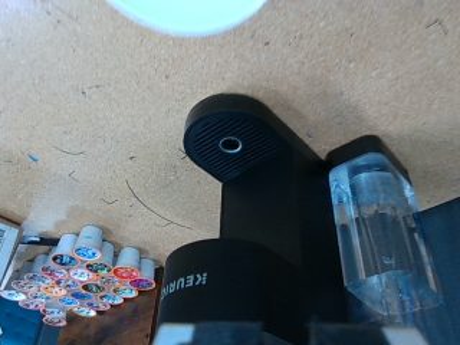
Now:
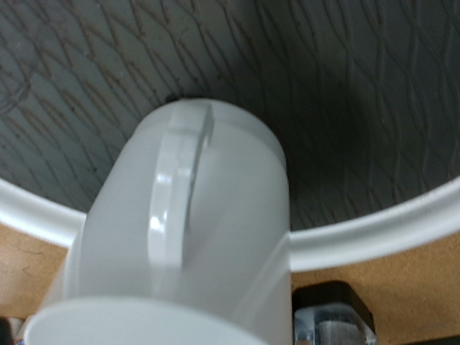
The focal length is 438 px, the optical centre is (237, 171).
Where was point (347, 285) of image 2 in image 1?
[377, 138]
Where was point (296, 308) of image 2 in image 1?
[330, 168]
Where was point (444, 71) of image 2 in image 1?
out of view
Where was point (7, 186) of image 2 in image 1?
out of view
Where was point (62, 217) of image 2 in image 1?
out of view
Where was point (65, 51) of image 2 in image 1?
out of view
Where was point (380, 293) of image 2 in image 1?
[412, 144]
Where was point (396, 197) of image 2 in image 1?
out of view
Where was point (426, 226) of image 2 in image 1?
out of view
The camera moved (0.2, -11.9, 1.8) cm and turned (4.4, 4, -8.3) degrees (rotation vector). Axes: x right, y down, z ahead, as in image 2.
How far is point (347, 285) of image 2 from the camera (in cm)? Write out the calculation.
Same point in image 1: (377, 138)
Lens distortion: small
Without the rotation = (377, 138) rotated by (-4.4, -4, 8.3) degrees = (345, 190)
Parallax in y = 190 - 285 = -95 px
Pixels from centre = 190 - 171 = 19 px
Depth = (focal length · move down - pixels from centre · move ahead) / parallax = (438 · (-11.9) - 19 · 1.8) / (-95) = (-5212.2 - 34.2) / (-95) = -5246.4 / (-95) = 55.2 cm
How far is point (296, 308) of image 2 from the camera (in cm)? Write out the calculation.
Same point in image 1: (330, 168)
Lens distortion: small
Without the rotation = (330, 168) rotated by (-4.4, -4, 8.3) degrees = (296, 213)
Parallax in y = 213 - 308 = -95 px
Pixels from centre = 213 - 171 = 42 px
Depth = (focal length · move down - pixels from centre · move ahead) / parallax = (438 · (-11.9) - 42 · 1.8) / (-95) = (-5212.2 - 75.6) / (-95) = -5287.8 / (-95) = 55.7 cm
